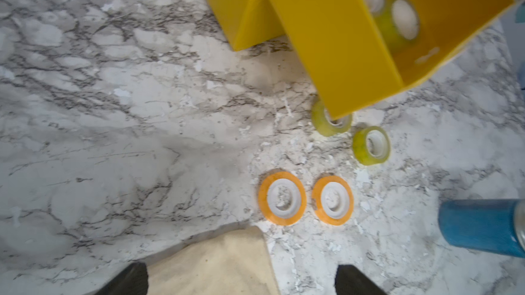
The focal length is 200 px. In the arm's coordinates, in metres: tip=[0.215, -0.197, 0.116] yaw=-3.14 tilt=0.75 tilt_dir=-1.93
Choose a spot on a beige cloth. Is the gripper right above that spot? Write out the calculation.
Beige cloth: at (213, 287)
Going straight down, the gripper lands at: (208, 242)
Offset right in the picture ≈ 0.007 m
Offset up in the picture ≈ -0.038 m
Picture right, in the arm's axes = (cos(yaw), sin(yaw)) = (cos(-3.14), sin(-3.14)) = (-1.000, -0.002)
Picture up, in the arm's axes = (-sin(yaw), cos(yaw)) = (0.002, -1.000)
Move = offset right * picture right + offset up * picture up = 0.007 * (-1.000, -0.002) + (-0.038) * (0.002, -1.000) = (-0.007, 0.038) m
Goal = tip + move = (0.215, -0.197) + (-0.007, 0.038) = (0.208, -0.159) m
Length of the move = sqrt((-0.007)^2 + 0.038^2) = 0.039 m
Lined up (within 0.02 m)? 0.039 >= 0.02, so no
